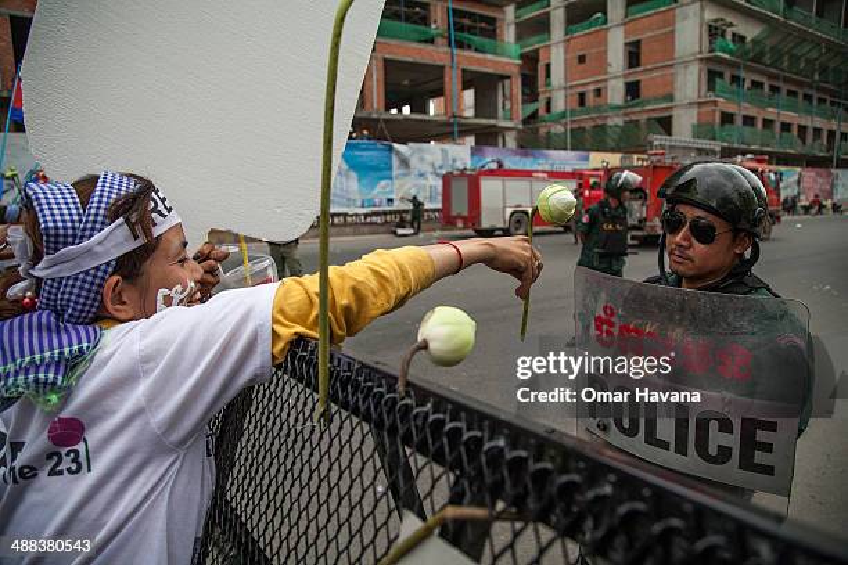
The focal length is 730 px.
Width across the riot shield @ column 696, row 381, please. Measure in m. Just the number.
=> 0.606
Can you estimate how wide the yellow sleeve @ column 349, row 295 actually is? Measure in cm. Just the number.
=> 12.8
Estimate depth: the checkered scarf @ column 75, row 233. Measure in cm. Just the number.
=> 149.4
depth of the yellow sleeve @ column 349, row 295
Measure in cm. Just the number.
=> 141.3
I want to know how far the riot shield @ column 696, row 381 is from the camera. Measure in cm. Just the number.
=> 177.1
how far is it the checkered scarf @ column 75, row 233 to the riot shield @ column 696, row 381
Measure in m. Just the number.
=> 1.436
